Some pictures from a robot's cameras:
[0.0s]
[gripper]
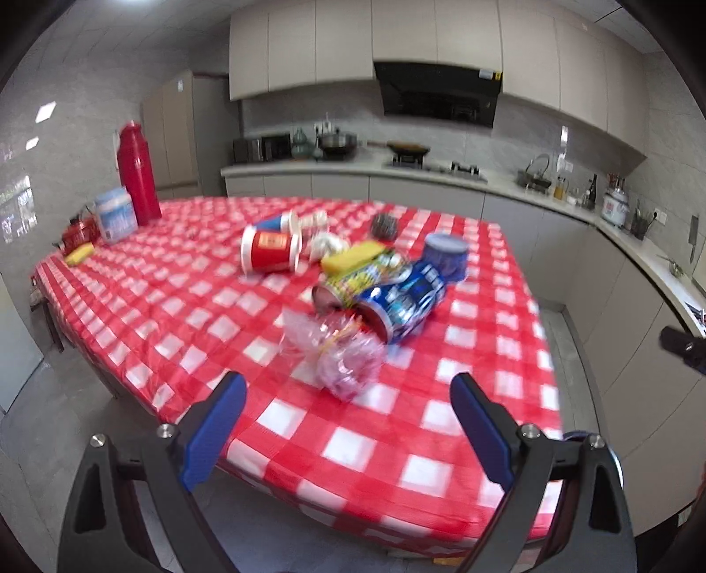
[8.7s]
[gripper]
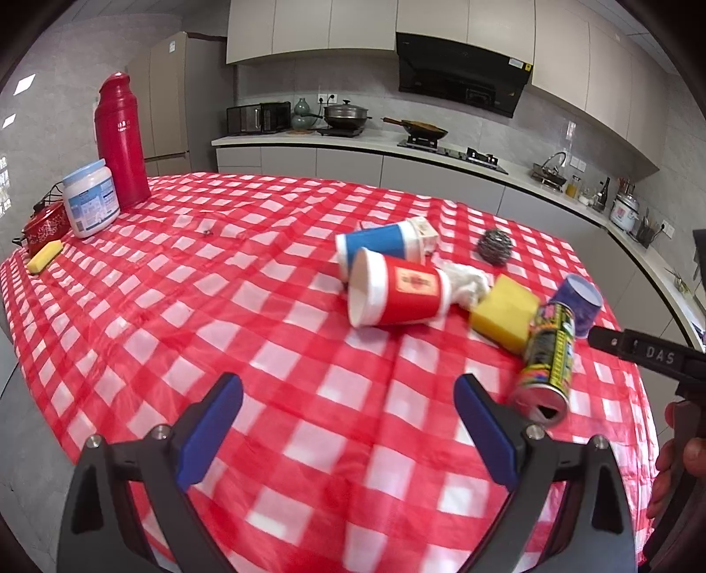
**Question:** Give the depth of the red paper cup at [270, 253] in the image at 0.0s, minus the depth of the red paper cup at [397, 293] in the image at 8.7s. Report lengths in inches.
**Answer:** 5.9 inches

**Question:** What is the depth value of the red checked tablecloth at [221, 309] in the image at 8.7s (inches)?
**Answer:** About 9.8 inches

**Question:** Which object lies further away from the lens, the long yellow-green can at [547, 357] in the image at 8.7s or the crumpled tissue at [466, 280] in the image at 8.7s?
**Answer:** The crumpled tissue

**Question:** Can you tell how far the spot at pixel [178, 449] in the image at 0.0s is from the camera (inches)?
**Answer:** About 2.4 inches

